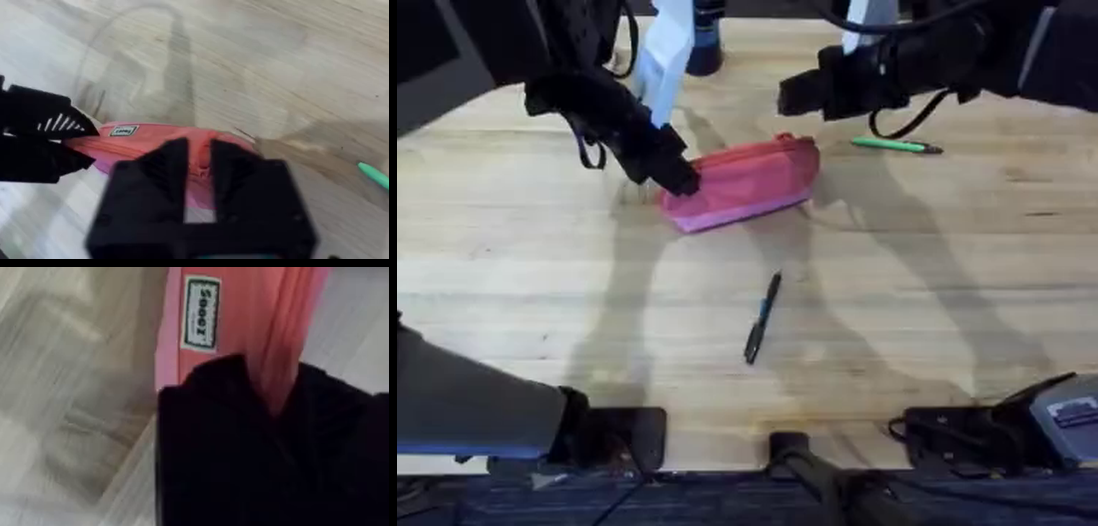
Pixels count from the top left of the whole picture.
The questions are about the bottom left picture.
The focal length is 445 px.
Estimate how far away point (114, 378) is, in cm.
25.9
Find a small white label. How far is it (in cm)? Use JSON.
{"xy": [202, 313], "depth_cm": 20.3}
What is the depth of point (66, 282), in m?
0.24
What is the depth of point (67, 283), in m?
0.24
